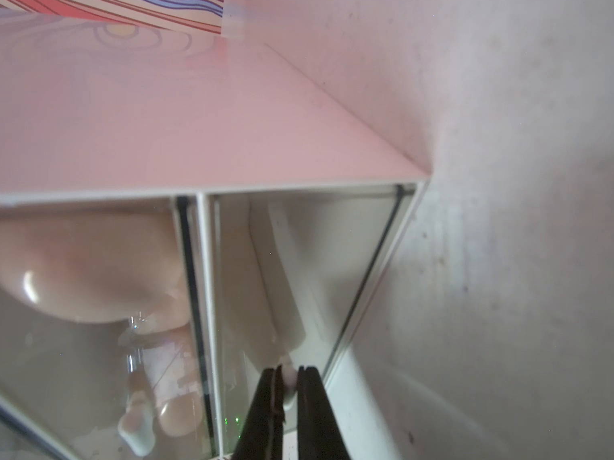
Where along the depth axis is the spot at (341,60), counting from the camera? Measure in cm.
8.7 cm.
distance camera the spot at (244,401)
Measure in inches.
4.4 in.
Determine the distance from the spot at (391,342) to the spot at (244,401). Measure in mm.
69 mm.
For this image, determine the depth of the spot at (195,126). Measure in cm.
6.0 cm.
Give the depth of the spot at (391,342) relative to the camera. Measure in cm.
7.9 cm.
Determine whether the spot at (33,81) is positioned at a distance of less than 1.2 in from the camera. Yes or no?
No.
